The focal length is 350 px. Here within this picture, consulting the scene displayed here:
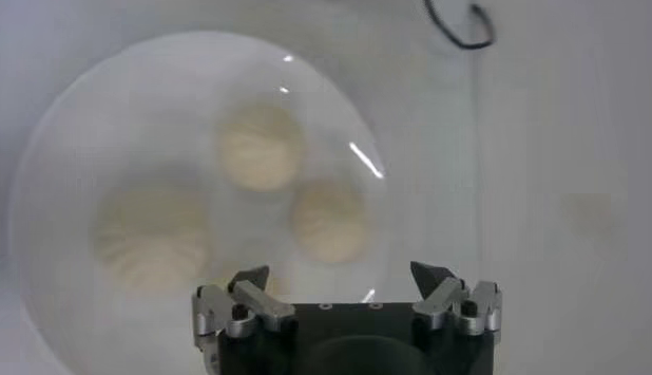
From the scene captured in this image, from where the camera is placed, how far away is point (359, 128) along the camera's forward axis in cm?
37.0

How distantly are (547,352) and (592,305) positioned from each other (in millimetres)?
83

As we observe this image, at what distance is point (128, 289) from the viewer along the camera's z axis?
259 mm

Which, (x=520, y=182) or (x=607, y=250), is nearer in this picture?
(x=607, y=250)

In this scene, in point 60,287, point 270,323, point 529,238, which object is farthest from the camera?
point 529,238

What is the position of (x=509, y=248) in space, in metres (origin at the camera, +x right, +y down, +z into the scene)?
(0.251, 0.084, 0.473)

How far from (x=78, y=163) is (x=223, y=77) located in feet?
0.431

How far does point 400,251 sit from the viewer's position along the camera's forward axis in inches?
16.51

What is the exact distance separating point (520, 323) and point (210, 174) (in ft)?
1.423

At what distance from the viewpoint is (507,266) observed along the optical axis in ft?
1.547

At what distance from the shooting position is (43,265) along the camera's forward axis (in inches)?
8.98

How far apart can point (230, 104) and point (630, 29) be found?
443 mm

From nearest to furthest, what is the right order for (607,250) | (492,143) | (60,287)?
1. (60,287)
2. (607,250)
3. (492,143)

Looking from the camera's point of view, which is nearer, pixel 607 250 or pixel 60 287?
pixel 60 287

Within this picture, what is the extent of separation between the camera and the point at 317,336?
141mm

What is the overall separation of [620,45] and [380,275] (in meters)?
0.376

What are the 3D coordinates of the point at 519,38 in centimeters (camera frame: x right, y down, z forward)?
(27.1, -20.8, 48.4)

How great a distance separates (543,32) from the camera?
0.459 metres

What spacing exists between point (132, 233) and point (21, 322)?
0.279 feet

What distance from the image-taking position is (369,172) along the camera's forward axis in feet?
1.250

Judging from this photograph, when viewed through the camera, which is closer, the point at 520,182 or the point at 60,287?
the point at 60,287

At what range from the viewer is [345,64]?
0.402 metres

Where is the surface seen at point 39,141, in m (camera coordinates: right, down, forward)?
(-0.190, -0.031, 0.229)
